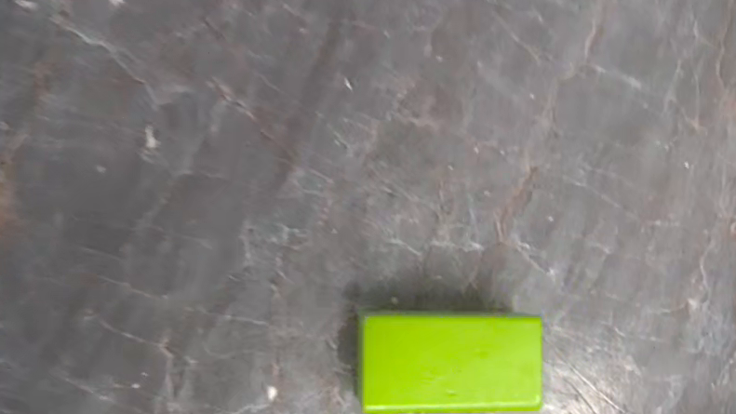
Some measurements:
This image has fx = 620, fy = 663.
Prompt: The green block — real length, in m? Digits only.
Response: 0.060

